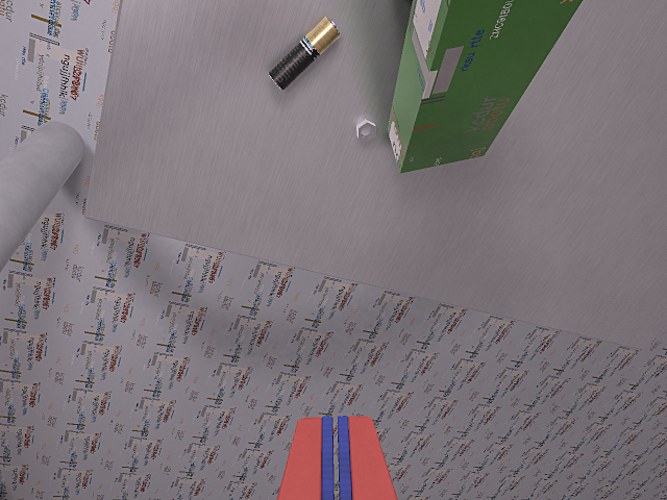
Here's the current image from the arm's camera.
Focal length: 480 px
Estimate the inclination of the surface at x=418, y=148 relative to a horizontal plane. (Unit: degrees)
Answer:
41
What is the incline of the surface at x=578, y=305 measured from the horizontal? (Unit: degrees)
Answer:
0
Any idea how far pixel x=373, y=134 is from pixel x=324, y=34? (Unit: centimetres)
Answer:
7.7
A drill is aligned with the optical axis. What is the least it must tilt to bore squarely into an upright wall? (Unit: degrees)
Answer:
56
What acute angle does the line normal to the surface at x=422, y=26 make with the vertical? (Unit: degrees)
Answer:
90
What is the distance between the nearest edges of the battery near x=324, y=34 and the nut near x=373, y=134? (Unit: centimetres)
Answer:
5.5
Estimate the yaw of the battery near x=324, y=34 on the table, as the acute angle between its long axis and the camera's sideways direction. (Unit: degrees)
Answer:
40
